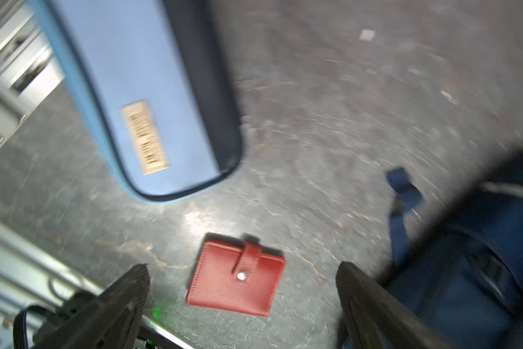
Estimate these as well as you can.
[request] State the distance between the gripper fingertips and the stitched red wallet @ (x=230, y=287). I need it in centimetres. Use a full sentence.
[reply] The gap from the gripper tips to the stitched red wallet @ (x=230, y=287) is around 15.9 cm.
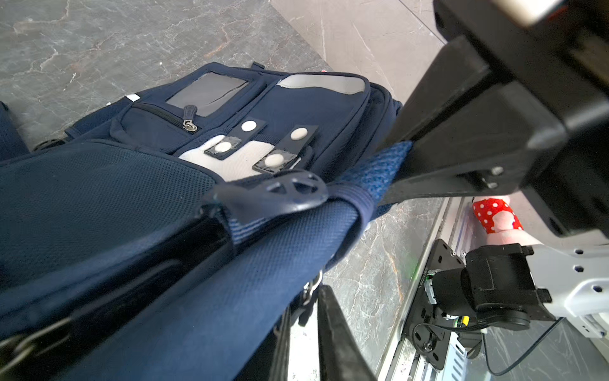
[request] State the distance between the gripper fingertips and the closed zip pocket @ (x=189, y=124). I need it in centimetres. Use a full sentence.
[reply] The gap from the gripper tips to the closed zip pocket @ (x=189, y=124) is around 22.7 cm.
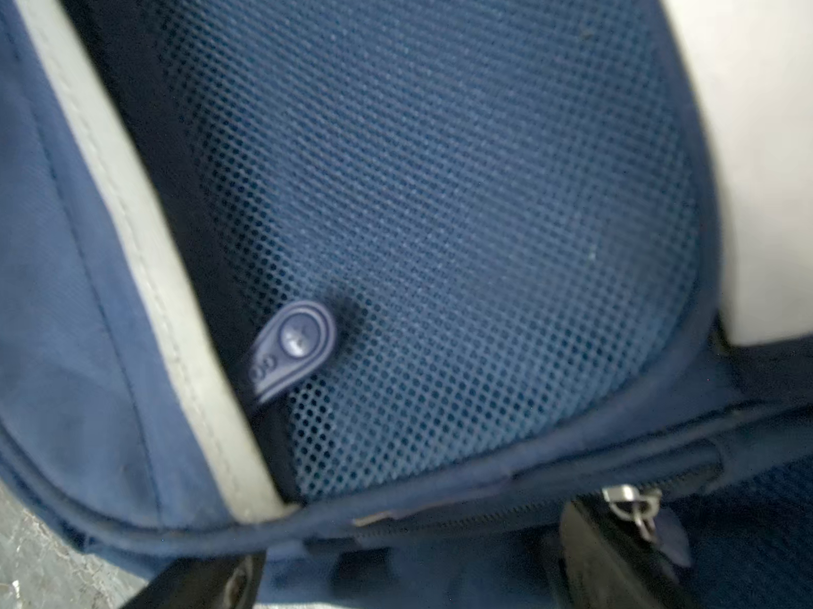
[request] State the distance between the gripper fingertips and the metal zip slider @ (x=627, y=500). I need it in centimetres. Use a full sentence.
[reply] The gap from the gripper tips to the metal zip slider @ (x=627, y=500) is around 5.3 cm.
